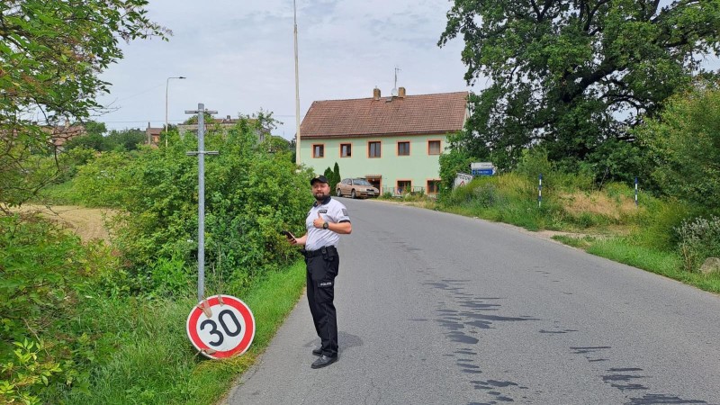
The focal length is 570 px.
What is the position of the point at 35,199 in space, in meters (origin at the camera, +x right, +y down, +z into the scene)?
(-2.55, -0.02, 4.48)

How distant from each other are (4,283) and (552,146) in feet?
83.0

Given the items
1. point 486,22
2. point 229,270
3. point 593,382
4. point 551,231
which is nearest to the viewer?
point 593,382

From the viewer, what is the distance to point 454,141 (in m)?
30.5

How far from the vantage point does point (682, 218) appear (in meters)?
12.2

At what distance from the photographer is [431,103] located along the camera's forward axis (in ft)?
159

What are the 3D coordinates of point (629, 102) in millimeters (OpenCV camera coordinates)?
(12105, -4507, 25625)

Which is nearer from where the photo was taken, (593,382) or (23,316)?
(23,316)

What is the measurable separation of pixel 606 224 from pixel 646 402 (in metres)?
15.1

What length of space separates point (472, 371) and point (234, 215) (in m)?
6.80

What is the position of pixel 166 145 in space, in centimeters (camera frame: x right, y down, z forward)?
(-408, -120, 1199)

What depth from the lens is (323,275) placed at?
17.9 ft

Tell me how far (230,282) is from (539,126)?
21118 mm

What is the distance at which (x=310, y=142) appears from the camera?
5091cm

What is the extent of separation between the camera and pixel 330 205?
18.3ft

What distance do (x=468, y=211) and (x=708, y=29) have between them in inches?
458

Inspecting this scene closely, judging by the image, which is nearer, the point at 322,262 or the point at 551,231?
the point at 322,262

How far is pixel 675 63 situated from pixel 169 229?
20.9 meters

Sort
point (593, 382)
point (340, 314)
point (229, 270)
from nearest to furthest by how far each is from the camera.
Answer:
point (593, 382), point (340, 314), point (229, 270)

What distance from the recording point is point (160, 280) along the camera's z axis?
9406mm

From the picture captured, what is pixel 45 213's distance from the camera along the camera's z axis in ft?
14.9

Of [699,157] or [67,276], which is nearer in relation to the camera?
[67,276]

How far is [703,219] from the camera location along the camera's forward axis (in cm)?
1151
